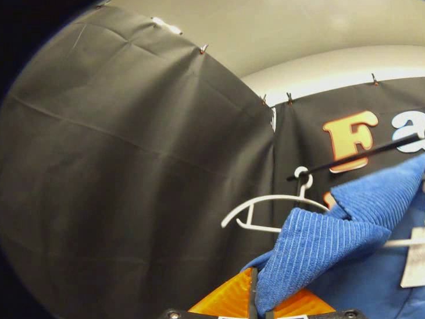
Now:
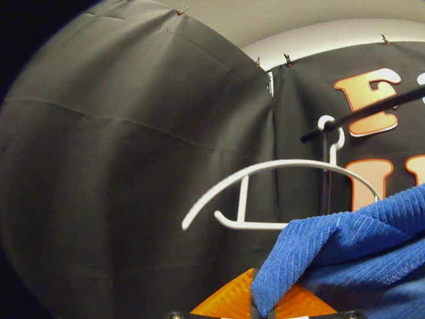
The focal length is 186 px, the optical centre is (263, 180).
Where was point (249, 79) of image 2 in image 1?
[256, 117]
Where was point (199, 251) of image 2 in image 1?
[212, 250]
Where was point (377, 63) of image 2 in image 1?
[361, 105]
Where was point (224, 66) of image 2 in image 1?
[237, 107]
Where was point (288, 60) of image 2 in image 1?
[290, 98]
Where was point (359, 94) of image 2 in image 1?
[341, 136]
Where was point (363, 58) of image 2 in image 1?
[351, 99]
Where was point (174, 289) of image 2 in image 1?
[191, 276]
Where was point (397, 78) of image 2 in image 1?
[375, 121]
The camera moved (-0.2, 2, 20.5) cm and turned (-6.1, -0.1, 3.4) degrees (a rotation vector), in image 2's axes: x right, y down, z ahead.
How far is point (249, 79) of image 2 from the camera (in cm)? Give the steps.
Same point in image 1: (256, 117)
Lens distortion: too large to triangulate
Depth: about 71.5 cm
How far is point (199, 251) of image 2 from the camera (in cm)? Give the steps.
Same point in image 1: (212, 250)
Lens distortion: too large to triangulate
Depth: about 41.4 cm
